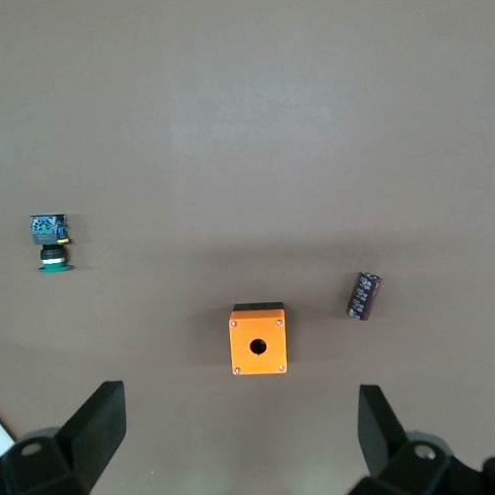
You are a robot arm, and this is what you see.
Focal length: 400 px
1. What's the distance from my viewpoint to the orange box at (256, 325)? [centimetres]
It's about 51.4 cm away.
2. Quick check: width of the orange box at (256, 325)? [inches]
I'd put it at 2.8 in.
